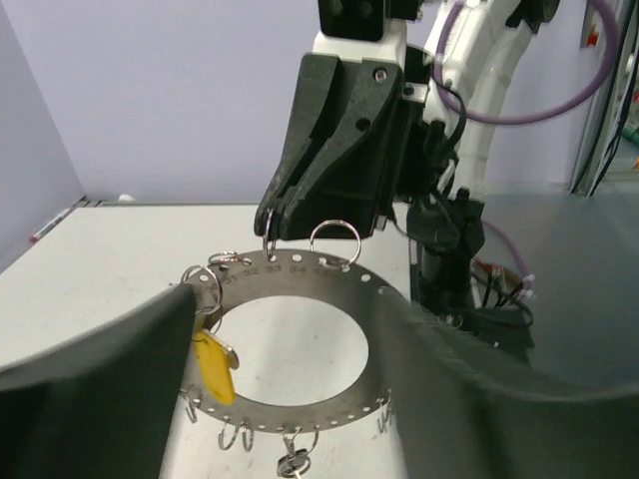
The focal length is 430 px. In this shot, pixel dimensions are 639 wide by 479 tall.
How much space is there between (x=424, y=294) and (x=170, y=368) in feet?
1.64

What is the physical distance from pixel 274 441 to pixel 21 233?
2.317ft

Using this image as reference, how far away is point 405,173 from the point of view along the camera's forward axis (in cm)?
35.9

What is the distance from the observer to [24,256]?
30.52 inches

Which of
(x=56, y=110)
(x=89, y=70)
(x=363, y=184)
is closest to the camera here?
(x=363, y=184)

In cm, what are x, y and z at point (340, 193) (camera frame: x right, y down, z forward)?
(1.2, -2.5, 23.8)

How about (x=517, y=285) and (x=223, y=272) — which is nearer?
(x=223, y=272)

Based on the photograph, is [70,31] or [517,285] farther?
[70,31]

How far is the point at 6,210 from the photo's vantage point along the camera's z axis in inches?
31.09

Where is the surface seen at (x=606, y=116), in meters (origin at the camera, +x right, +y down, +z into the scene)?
(0.451, -0.194, 0.694)

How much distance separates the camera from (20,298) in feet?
2.19

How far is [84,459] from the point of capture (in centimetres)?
7.3

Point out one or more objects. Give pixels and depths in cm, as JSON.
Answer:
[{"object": "yellow-tagged key", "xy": [216, 365], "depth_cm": 16.4}]

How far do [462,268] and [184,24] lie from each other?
2.038 ft

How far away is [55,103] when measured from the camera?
87.2cm

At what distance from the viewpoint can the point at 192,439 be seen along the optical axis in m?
0.44

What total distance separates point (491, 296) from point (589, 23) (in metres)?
0.45

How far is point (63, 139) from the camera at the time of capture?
3.015 feet
